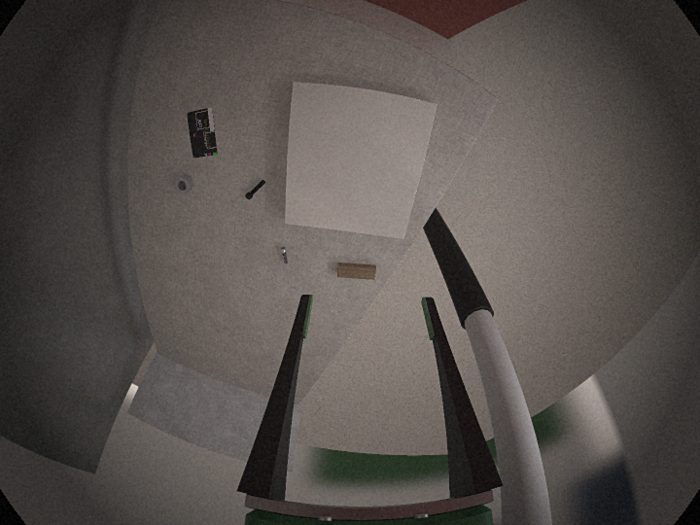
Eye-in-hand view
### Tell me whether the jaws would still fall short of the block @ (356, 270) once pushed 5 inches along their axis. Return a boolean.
True

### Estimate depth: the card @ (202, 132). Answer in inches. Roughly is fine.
~14 inches.

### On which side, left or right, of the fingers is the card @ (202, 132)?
Left.

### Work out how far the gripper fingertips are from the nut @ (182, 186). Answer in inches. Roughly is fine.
~18 inches.

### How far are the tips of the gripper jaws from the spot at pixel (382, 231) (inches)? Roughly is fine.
~11 inches.

